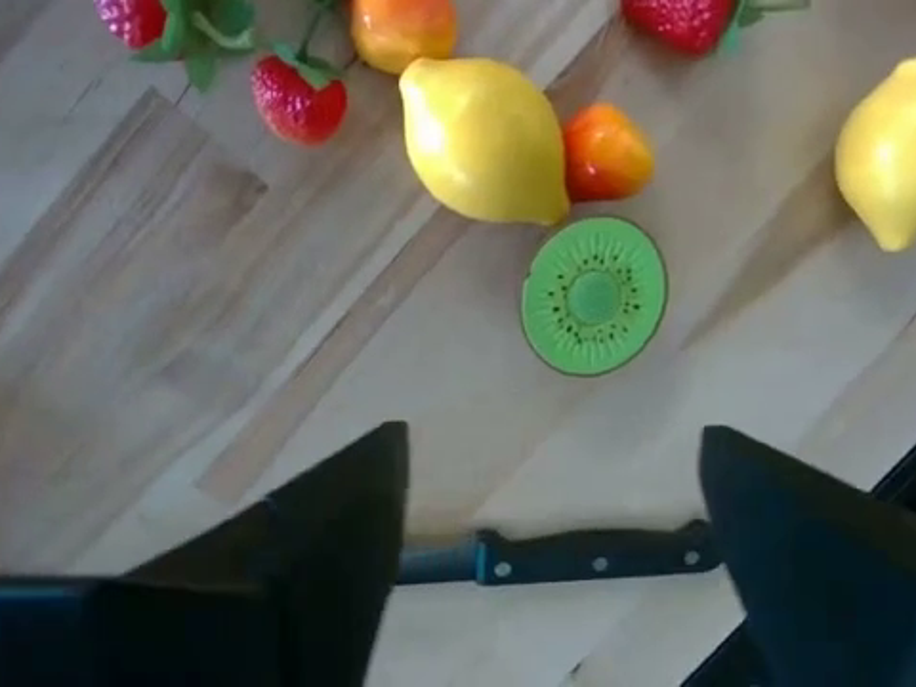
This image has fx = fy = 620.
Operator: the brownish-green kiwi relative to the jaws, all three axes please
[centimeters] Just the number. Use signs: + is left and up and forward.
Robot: [-2, 0, 9]
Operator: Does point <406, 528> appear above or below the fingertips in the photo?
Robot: below
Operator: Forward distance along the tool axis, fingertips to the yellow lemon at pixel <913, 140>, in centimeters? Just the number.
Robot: 12
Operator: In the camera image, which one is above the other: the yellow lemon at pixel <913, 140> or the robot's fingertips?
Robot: the yellow lemon at pixel <913, 140>
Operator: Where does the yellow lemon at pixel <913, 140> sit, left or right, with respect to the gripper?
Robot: right
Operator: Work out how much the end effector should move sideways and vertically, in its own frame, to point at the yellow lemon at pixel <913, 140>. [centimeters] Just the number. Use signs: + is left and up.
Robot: [-13, 5]
